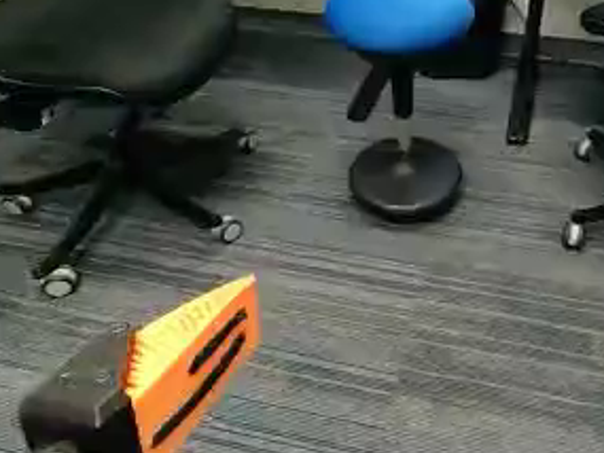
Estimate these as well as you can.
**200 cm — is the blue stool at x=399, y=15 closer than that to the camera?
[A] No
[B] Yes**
B

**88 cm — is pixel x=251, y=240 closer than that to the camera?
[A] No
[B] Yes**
A

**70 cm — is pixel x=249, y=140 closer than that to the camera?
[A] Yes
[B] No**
B

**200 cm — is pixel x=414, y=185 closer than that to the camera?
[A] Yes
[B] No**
A

